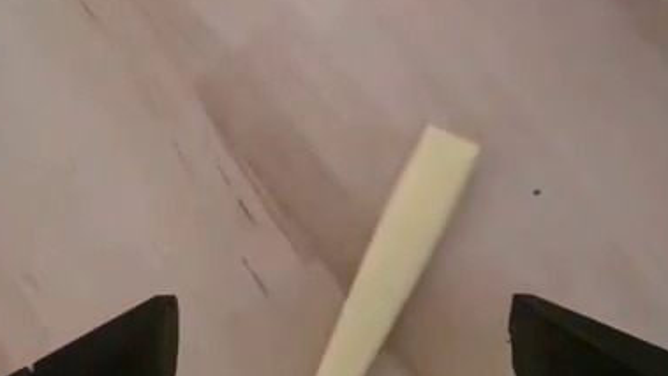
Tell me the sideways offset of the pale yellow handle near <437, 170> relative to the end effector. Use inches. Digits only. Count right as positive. +1.3
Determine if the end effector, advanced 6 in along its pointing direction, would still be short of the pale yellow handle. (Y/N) N
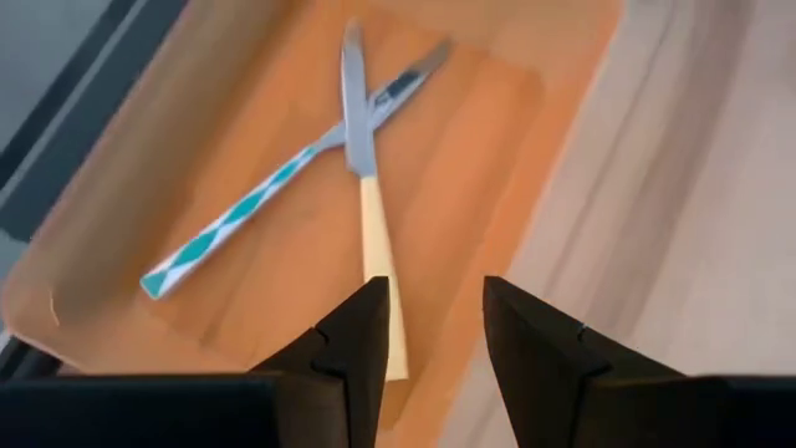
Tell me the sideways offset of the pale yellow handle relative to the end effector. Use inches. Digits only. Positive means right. -0.9
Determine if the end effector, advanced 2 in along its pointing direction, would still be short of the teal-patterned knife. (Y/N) Y
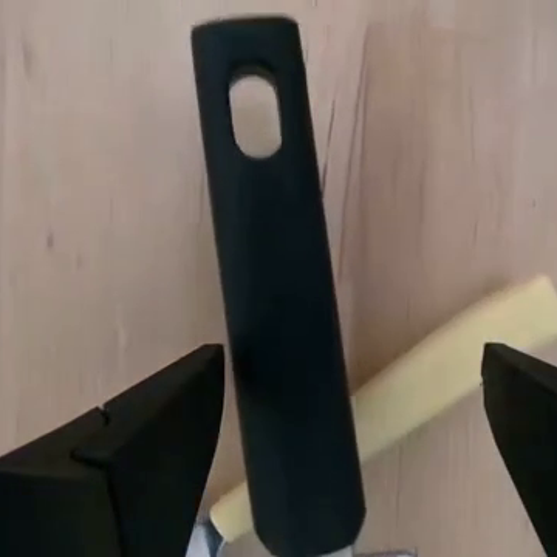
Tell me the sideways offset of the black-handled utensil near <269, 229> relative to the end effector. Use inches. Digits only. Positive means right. -0.7
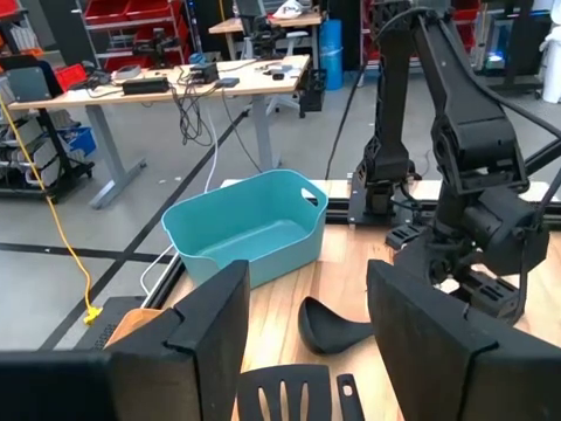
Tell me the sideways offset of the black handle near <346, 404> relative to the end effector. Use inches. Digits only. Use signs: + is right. +2.9
